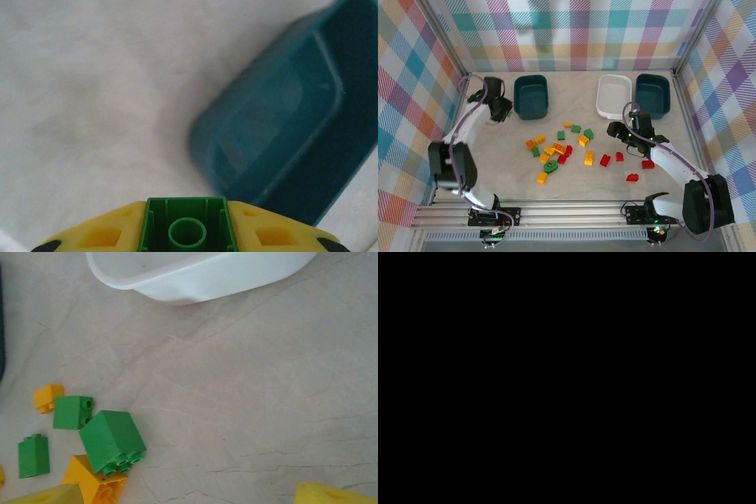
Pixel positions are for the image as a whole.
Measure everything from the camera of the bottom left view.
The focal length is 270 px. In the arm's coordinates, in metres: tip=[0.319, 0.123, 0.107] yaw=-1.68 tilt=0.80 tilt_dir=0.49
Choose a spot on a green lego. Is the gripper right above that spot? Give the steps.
Green lego: pixel (112, 440)
Spot straight below the gripper: (260, 472)
Error right in the image ≈ -0.099 m
Error up in the image ≈ 0.022 m
Image right, in the arm's axes = (cos(yaw), sin(yaw)) = (cos(-1.68), sin(-1.68)) = (-0.109, -0.994)
Image up, in the arm's axes = (-sin(yaw), cos(yaw)) = (0.994, -0.109)
Move = error right * image right + error up * image up = -0.099 * (-0.109, -0.994) + 0.022 * (0.994, -0.109) = (0.033, 0.096) m
New position = tip + move = (0.319, 0.123) + (0.033, 0.096) = (0.352, 0.219) m
Length of the move = sqrt(0.033^2 + 0.096^2) = 0.102 m
Lined up (within 0.02 m)? 0.102 >= 0.02, so no
